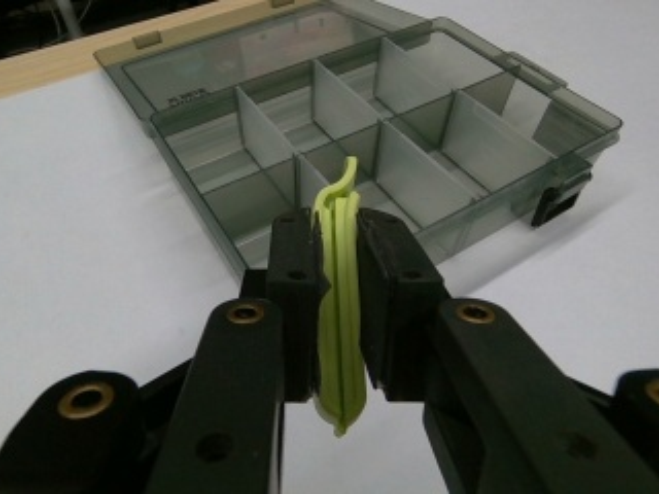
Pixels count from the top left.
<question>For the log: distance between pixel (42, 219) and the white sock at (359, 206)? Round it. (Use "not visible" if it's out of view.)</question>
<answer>not visible</answer>
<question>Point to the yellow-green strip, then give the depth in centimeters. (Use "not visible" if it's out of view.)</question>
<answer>(338, 299), 10 cm</answer>
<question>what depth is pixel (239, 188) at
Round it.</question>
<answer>About 19 cm</answer>
